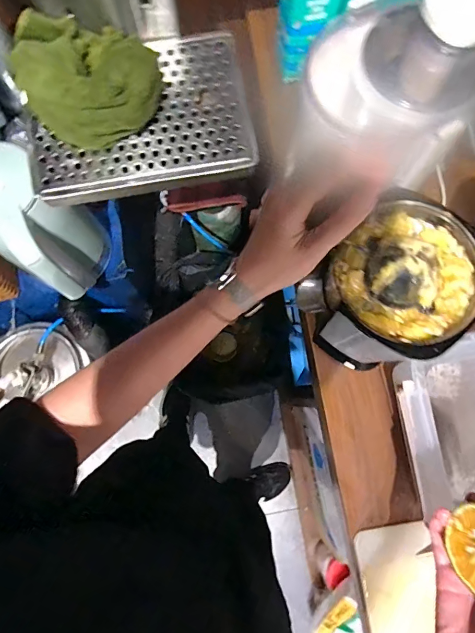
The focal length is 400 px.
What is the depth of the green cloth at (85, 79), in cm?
40.0
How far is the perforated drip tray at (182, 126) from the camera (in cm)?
43.5
